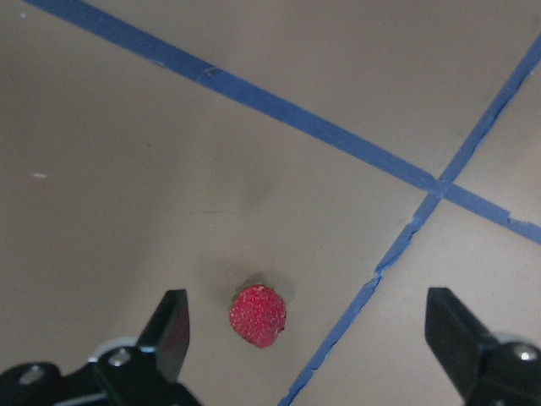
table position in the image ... 127,151
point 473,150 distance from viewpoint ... 0.212 metres
